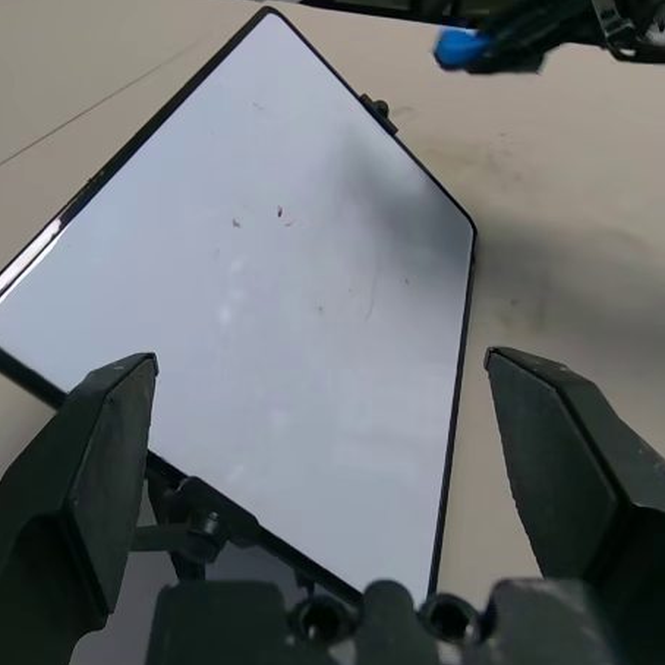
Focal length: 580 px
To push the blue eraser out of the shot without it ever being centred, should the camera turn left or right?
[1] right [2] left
2
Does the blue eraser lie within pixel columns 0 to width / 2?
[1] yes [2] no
2
